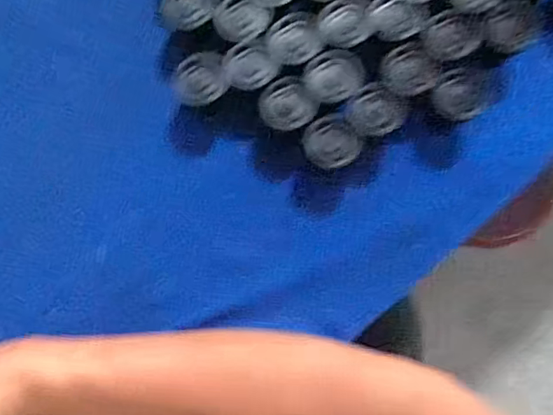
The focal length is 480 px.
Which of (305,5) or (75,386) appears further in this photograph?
(305,5)

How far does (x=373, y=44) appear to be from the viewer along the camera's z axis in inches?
13.32

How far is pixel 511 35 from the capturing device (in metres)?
0.342

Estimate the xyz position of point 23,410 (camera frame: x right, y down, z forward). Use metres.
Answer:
(-0.129, 0.104, 0.238)

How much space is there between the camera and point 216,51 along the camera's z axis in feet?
1.087

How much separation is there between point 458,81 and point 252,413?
9.84 inches

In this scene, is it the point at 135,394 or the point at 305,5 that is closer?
the point at 135,394

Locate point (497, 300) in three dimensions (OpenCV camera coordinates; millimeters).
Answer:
(427, 180, 982)

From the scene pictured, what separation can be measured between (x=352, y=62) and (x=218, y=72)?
0.092m

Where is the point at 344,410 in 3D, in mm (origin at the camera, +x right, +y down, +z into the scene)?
(36, 108, 263)

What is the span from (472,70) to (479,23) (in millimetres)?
34

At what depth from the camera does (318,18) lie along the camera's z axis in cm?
33.8

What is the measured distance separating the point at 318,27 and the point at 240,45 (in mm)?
55

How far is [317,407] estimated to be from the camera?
0.860ft

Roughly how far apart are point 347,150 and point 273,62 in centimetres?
7.9

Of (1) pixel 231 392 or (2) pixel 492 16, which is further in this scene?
(2) pixel 492 16

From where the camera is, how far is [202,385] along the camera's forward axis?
0.851 ft

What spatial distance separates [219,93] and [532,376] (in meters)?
1.098

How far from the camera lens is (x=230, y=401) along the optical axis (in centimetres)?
25.8

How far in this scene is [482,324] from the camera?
0.994 metres

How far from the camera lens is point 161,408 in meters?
0.255
